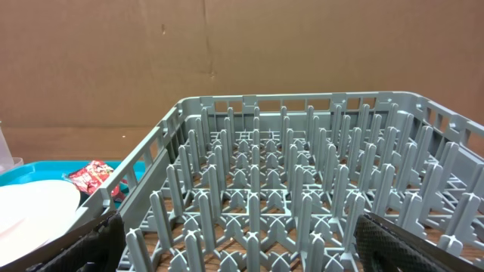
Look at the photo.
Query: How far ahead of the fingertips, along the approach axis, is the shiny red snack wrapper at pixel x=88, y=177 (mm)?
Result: 267 mm ahead.
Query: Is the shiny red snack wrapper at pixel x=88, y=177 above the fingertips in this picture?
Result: Yes.
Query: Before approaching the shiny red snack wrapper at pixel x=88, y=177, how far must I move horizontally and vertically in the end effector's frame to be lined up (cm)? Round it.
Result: Go 26 cm left and 16 cm down.
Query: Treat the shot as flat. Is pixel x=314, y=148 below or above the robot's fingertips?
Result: Pixel x=314, y=148 appears above the robot's fingertips in the shot.
